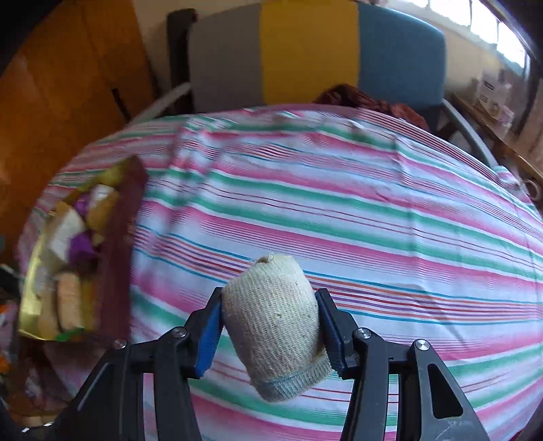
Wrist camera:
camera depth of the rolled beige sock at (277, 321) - 93 mm
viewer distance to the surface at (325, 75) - 603 mm
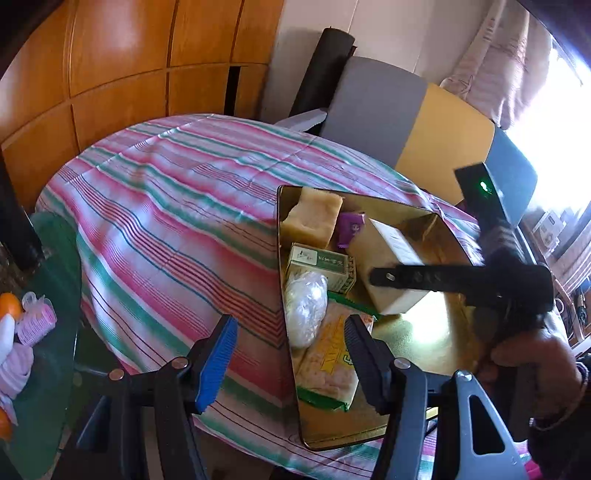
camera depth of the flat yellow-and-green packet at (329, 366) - 171 mm
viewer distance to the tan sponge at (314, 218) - 255 mm
